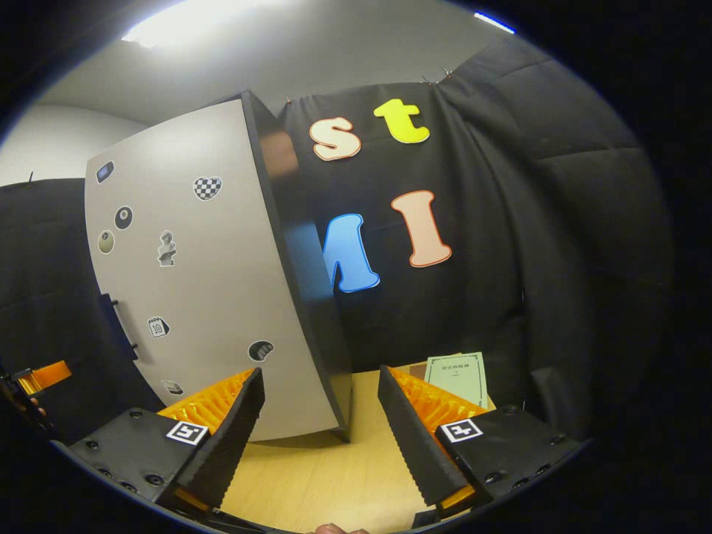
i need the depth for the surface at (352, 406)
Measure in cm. around 62.5 centimetres
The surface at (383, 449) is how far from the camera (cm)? around 42.9 centimetres
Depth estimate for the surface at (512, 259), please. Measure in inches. around 27.5 inches
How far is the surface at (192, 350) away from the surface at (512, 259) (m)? around 0.930 metres
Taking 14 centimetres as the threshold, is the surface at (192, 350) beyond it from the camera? yes
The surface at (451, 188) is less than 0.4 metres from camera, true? no
